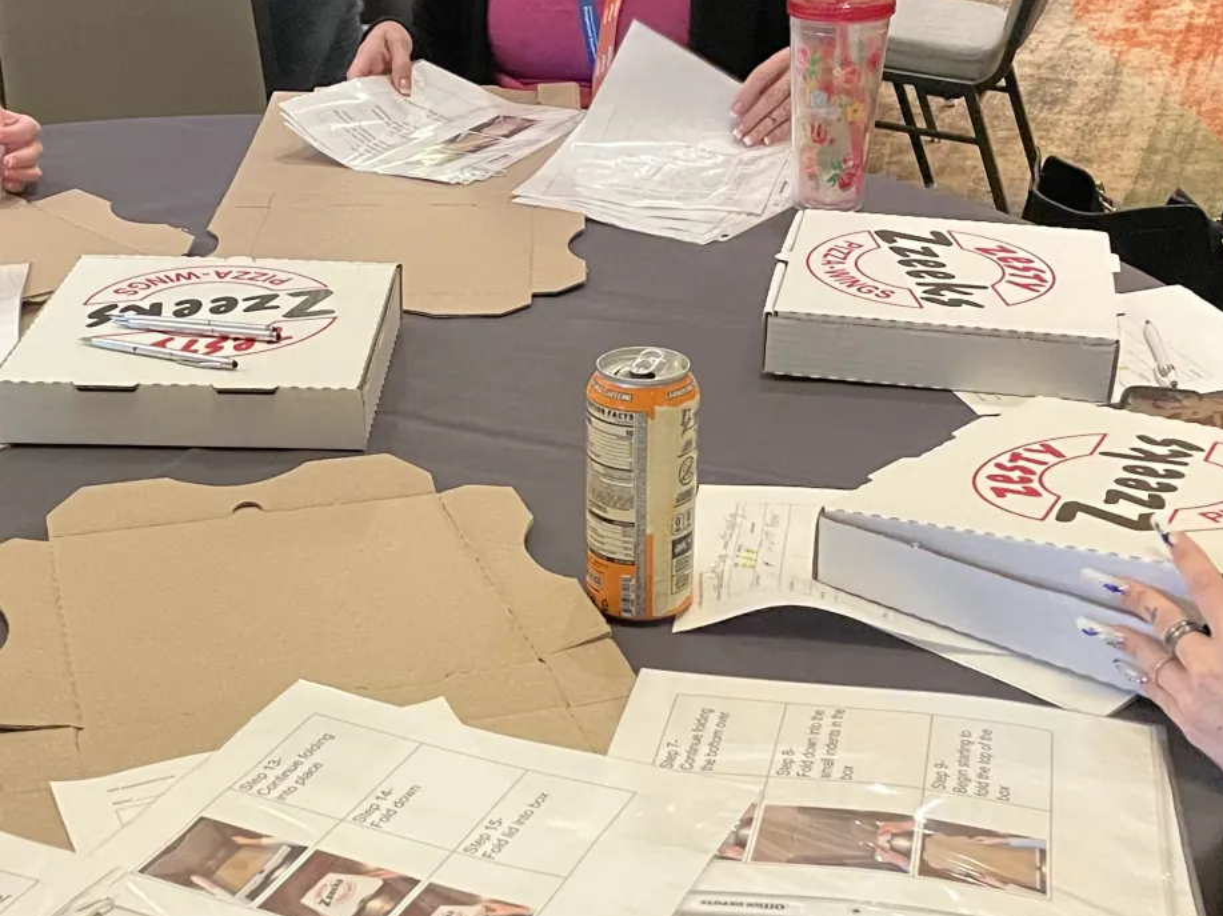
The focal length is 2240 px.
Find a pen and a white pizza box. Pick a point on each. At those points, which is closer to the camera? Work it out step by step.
Pen: pixel (199, 327), depth: about 144.7 cm
White pizza box: pixel (1099, 514), depth: about 124.8 cm
Compare the depths: 124.8 < 144.7
Closer to the camera: white pizza box
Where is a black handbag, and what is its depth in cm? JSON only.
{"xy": [1190, 258], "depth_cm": 191.4}
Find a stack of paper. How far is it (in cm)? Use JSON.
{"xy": [931, 818], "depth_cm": 110.6}
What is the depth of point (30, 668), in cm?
118.3
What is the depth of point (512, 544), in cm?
130.2
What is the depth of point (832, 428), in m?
1.467
